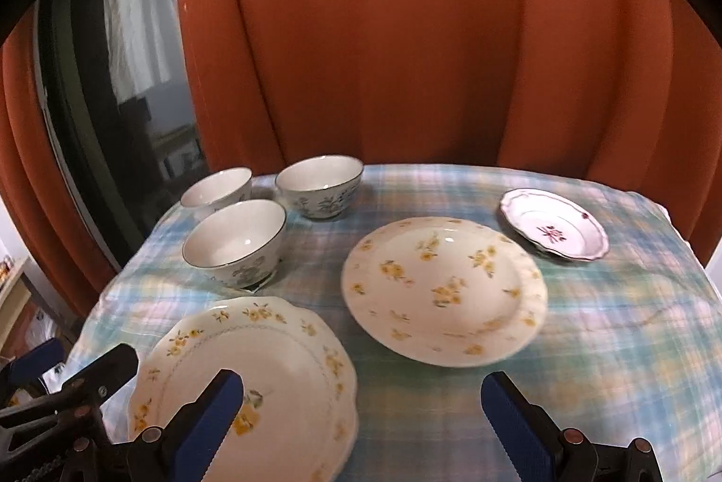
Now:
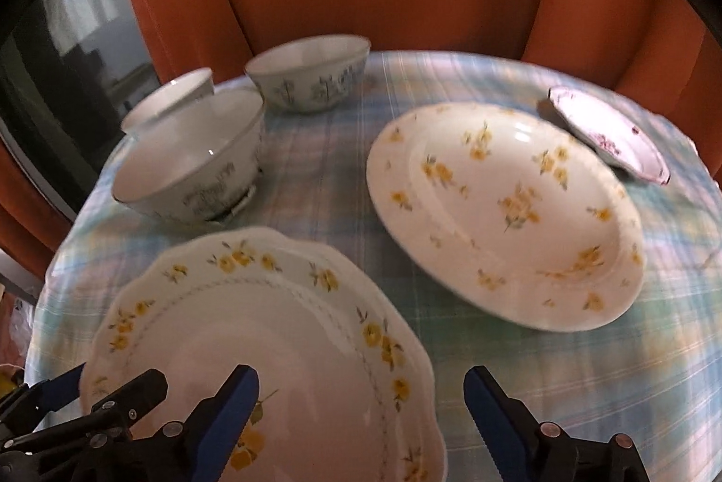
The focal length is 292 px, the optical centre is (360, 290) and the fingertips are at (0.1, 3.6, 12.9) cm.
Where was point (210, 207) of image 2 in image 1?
[247, 280]
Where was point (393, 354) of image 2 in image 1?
[338, 370]
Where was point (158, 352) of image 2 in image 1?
[200, 361]
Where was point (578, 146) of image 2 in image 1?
[505, 243]
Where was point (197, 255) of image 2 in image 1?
[236, 308]
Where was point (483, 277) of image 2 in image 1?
[396, 333]
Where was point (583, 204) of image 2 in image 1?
[500, 287]
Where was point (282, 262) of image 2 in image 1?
[287, 318]
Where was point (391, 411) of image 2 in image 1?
[334, 401]
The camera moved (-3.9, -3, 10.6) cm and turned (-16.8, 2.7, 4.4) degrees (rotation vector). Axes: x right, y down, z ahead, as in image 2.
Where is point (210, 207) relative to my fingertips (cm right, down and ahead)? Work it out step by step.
In image 1: (247, 280)
Lens distortion: too large to triangulate
Depth by eye ≈ 16.5 cm
Right of the camera ≈ -9.6 cm
Down from the camera ≈ -5.4 cm
Offset = (right, down, depth) − fingertips = (-9.6, -5.4, 16.5) − (0.1, 3.6, 12.9) = (-9.7, -9.0, 3.6) cm
Would closing now pinch that exact spot? no
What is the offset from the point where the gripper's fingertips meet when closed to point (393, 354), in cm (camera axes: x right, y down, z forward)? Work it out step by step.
In image 1: (338, 370)
Lens distortion: small
Without the rotation = (338, 370) rotated by (16.8, -2.7, -4.4) degrees = (328, 285)
Parallax in y = 285 − 354 = -69 px
Pixels from centre = 285 − 290 = -5 px
Depth = (focal length × move down − pixels from centre × move ahead) ÷ parallax = (292 × (-3) − (-5) × 10.6) ÷ (-69) = (-876 − (-53)) ÷ (-69) = -823 ÷ (-69) = 11.9 cm
Right of the camera = (x − centre x) × depth ÷ focal length = (393 − 360) × 11.9 ÷ 292 = 1.3 cm
Down from the camera = (y − centre y) × depth ÷ focal length = (354 − 290) × 11.9 ÷ 292 = 2.6 cm
Offset = (right, down, depth) − fingertips = (1.3, 2.6, 11.9) − (0.1, 3.6, 12.9) = (1.2, -1.0, -1.0) cm
Would closing now pinch that exact spot? maybe
